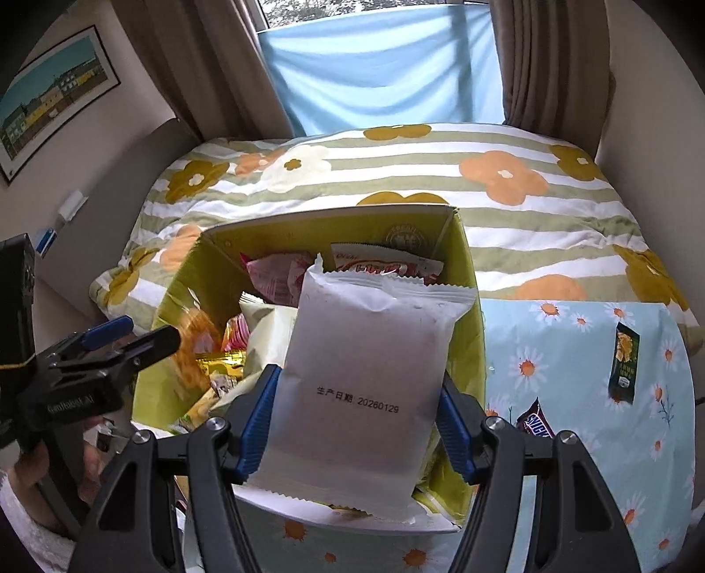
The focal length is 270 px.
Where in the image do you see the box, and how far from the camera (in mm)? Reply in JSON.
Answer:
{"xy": [467, 273], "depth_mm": 183}

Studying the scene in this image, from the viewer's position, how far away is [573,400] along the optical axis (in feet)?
0.690

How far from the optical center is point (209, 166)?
97.3cm

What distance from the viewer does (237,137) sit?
1146 millimetres

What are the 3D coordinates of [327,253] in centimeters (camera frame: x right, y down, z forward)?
(-2.6, -5.0, 28.2)

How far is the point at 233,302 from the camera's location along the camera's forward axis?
0.345 meters

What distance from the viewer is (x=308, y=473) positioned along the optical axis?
91 millimetres

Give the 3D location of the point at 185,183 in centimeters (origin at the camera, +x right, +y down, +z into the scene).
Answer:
(-71.0, -50.3, 91.7)

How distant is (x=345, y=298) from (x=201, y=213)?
0.940 m

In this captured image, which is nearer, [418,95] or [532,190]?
[532,190]

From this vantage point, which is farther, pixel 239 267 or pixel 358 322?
pixel 239 267

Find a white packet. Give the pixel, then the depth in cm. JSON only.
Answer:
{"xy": [365, 374], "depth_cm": 9.7}

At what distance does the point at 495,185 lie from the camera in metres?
0.648

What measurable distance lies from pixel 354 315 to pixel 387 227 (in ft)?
0.531

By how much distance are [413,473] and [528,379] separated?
225mm

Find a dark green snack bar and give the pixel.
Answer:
(624, 361)

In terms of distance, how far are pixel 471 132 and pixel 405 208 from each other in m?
0.873

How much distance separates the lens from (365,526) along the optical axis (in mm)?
116

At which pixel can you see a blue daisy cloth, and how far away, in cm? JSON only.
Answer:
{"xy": [572, 352], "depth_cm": 23.8}

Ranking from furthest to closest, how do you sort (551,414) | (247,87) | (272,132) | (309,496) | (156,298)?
(272,132) > (247,87) > (156,298) > (551,414) > (309,496)

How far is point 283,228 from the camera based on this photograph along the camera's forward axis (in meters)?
0.269
